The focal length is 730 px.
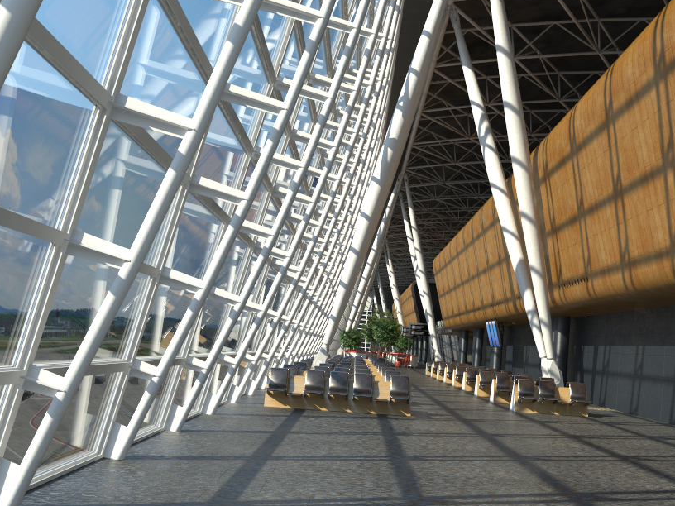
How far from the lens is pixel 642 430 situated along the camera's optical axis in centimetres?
1594

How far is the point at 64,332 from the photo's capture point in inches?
250

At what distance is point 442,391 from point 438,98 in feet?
77.5

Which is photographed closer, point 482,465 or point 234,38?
point 234,38

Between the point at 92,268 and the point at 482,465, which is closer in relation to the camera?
the point at 92,268

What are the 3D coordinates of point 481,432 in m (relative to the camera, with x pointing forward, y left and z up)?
(13.36, -2.70, -3.35)

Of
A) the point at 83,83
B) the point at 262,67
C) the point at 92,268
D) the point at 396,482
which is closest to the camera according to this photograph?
the point at 83,83

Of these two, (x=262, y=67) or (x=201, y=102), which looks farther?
(x=262, y=67)

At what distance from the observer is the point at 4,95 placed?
4.50 m

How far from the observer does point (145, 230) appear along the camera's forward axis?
5.67 metres

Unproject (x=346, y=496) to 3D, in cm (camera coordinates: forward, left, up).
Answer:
(689, -9, -237)

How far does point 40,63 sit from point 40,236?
119 cm

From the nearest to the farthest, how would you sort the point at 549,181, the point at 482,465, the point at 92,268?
the point at 92,268 < the point at 482,465 < the point at 549,181

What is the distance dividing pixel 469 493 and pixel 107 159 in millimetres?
4846

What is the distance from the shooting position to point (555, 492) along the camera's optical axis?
25.7 ft

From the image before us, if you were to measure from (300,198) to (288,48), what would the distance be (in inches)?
114

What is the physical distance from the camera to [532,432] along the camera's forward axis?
548 inches

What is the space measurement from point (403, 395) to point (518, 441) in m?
3.95

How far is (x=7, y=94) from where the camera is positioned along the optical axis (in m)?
4.53

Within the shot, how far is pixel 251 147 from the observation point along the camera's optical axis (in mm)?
11116

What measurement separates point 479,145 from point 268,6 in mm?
51026

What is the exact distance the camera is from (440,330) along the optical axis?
59.5 meters

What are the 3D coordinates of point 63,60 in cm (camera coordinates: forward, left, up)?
(492, 179, 124)
